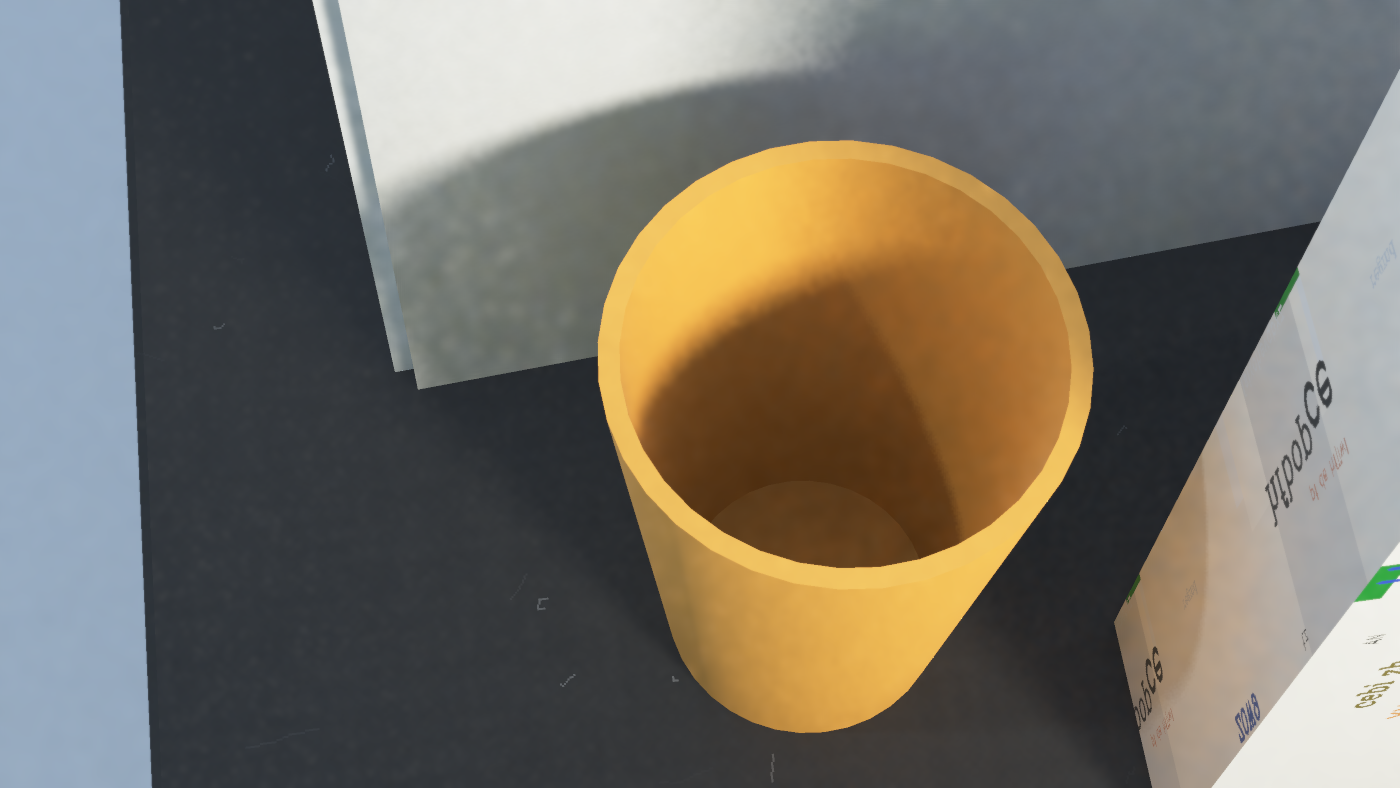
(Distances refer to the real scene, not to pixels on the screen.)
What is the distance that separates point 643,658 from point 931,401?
71mm

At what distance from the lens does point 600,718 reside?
16.71 inches

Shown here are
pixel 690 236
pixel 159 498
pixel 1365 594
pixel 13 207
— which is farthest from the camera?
pixel 13 207

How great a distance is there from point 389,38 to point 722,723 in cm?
14.0

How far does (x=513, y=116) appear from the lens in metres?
0.37

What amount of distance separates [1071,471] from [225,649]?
0.15 metres

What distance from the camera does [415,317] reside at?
423 millimetres

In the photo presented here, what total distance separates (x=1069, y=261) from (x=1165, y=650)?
0.09 metres

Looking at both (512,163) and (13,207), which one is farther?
(13,207)

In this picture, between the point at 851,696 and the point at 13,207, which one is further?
the point at 13,207

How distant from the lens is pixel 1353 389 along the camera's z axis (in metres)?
0.29

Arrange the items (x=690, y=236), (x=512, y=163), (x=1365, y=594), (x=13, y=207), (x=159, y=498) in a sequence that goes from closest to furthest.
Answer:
(x=1365, y=594)
(x=690, y=236)
(x=512, y=163)
(x=159, y=498)
(x=13, y=207)

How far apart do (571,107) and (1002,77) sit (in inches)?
2.75

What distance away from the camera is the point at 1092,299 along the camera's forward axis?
0.46m

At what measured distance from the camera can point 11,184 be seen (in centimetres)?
128.4

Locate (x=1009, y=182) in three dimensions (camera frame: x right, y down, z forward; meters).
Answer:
(0.053, -0.036, 0.425)

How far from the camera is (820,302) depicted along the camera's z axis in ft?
1.27

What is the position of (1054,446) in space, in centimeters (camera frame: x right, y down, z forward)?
(4.8, 0.7, 33.8)

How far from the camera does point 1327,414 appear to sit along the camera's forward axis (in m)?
0.31

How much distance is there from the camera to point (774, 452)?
1.406ft

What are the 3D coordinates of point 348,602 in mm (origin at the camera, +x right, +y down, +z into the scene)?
(-61, 36, 432)

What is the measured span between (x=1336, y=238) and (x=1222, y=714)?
0.10 m
